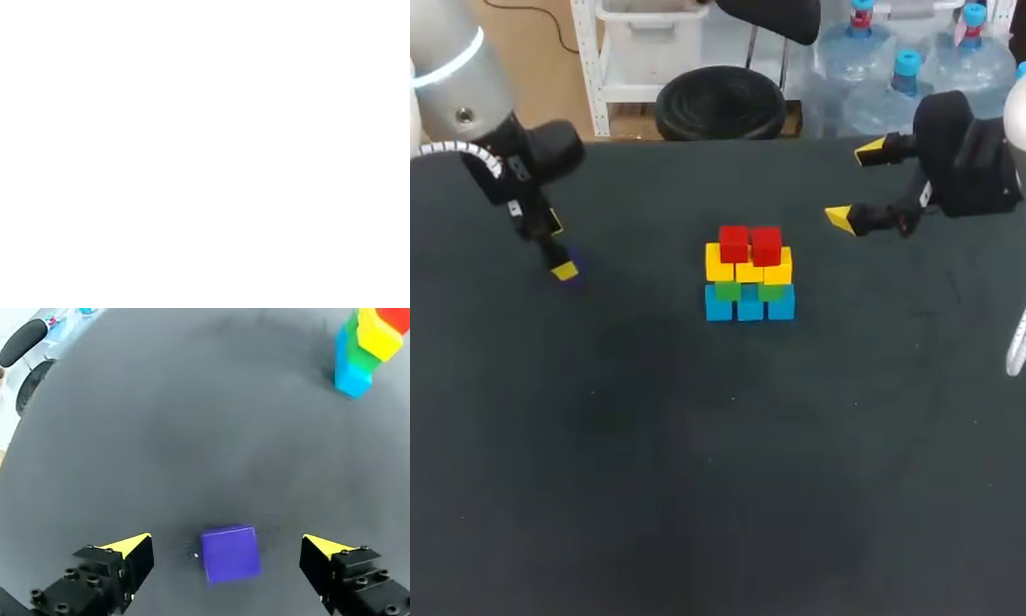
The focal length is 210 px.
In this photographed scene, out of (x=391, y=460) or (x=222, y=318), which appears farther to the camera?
(x=222, y=318)

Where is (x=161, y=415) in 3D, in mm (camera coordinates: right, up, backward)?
(-35, 37, -161)

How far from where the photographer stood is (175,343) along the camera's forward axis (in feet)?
0.600

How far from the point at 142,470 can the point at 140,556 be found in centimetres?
7.1

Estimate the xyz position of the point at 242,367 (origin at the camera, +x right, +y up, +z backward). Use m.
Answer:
(0.033, 0.087, -0.173)

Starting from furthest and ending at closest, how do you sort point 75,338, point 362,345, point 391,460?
1. point 75,338
2. point 391,460
3. point 362,345

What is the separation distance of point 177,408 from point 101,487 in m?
0.087

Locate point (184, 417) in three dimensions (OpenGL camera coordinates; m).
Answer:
(-0.017, 0.035, -0.160)

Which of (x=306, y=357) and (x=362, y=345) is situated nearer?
(x=362, y=345)

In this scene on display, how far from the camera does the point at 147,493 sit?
0.474 feet

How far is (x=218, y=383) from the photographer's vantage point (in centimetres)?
16.8

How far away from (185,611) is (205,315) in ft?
0.955

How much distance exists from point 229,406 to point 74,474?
0.142 m

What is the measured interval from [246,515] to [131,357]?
18.1cm

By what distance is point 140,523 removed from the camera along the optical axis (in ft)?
0.455

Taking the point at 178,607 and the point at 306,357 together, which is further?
the point at 306,357

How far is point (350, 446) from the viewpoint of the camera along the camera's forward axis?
0.152 metres

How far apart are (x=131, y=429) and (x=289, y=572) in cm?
16.6

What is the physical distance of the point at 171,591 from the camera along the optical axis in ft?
0.411

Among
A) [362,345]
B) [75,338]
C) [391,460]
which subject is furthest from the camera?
[75,338]

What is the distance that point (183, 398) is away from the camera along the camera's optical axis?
0.539ft

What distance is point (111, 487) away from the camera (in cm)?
14.6

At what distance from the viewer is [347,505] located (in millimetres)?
139
